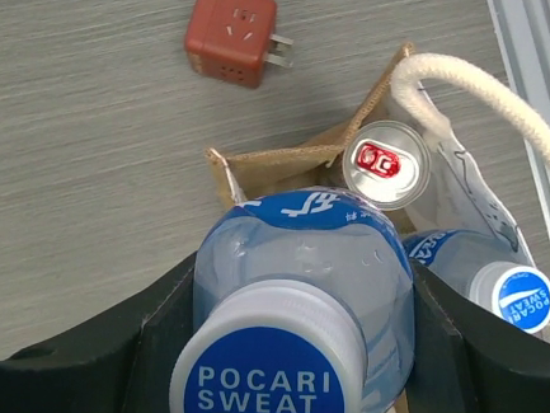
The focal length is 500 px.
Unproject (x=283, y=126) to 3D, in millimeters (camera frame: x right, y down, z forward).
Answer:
(8, -67, 415)

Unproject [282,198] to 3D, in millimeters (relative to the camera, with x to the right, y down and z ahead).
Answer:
(2, -2, 125)

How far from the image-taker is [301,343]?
0.08m

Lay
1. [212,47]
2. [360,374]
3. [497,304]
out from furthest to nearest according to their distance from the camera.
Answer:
[212,47], [497,304], [360,374]

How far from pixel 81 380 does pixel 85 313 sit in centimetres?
36.1

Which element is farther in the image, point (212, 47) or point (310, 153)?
point (212, 47)

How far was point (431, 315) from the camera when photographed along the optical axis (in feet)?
0.33

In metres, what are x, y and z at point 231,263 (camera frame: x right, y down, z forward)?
(-0.010, 0.013, 0.115)

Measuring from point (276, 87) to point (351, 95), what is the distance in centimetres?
6.4

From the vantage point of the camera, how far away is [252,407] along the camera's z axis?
85mm

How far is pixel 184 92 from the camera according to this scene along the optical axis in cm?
41.4

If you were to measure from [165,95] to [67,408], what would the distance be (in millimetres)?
377

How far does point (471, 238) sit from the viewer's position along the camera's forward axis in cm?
24.5

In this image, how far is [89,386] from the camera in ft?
0.21

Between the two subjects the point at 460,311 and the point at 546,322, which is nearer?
the point at 460,311

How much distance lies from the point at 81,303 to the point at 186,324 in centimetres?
32.0

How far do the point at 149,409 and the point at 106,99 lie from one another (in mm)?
364

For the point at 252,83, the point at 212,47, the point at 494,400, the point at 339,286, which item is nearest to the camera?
the point at 494,400

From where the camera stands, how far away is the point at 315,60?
42.0cm

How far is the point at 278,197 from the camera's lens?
0.415 ft

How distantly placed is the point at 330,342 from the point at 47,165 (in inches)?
14.90

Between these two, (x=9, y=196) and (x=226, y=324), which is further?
(x=9, y=196)

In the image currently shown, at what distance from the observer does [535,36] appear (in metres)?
0.44
